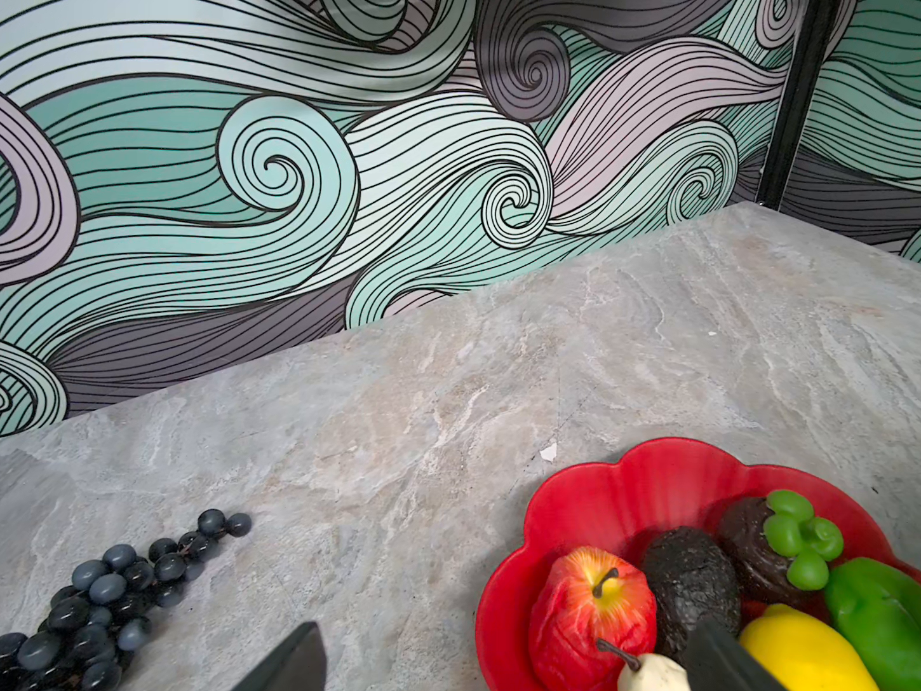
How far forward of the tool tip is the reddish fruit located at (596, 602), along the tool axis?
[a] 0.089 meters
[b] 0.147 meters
a
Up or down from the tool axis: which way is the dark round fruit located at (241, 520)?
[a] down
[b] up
a
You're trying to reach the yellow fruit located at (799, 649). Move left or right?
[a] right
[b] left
a
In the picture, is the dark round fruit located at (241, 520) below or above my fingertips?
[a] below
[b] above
b
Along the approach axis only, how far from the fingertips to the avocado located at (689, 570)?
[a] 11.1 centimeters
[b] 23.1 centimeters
a
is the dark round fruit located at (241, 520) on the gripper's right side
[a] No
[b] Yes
a
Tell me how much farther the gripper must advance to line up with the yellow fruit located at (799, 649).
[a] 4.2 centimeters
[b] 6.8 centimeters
b
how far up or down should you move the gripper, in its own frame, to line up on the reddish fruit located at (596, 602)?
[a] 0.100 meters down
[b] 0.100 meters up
a
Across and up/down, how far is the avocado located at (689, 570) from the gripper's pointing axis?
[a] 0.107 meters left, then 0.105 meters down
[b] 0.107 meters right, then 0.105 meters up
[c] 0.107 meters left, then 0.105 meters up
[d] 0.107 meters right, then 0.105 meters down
d
